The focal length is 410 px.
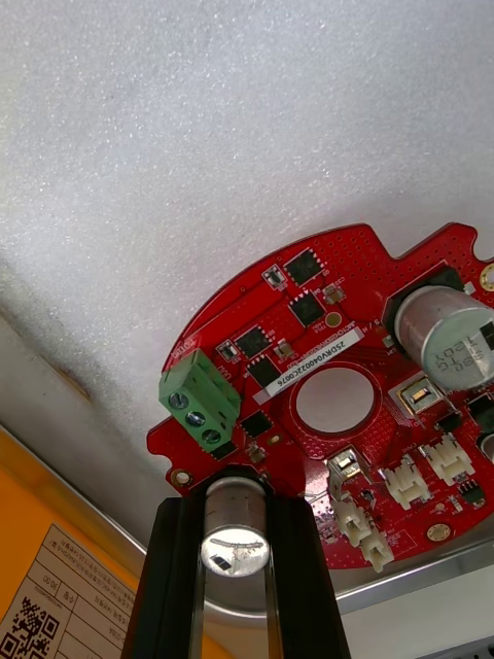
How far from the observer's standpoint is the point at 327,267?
0.098m

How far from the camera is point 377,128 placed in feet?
0.318

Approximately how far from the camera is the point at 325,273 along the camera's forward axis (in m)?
0.098

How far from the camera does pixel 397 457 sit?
112 mm

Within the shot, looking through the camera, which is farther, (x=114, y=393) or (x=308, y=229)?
(x=114, y=393)

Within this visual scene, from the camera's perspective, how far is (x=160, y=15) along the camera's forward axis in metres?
0.090

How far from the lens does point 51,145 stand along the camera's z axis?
10.2 cm

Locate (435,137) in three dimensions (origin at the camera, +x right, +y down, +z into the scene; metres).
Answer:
(0.048, -0.044, 0.097)

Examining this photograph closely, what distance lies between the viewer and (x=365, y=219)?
0.105 m

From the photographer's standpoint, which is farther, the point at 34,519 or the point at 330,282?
the point at 34,519

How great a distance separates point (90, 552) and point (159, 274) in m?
0.128

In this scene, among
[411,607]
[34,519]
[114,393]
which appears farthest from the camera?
[411,607]

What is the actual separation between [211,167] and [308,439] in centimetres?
7.6

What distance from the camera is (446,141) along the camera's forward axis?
0.320 feet

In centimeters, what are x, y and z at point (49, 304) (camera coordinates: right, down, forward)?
(-5.6, -0.5, 12.0)

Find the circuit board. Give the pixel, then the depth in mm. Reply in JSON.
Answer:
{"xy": [329, 371], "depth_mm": 106}

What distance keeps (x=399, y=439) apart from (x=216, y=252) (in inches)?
2.81
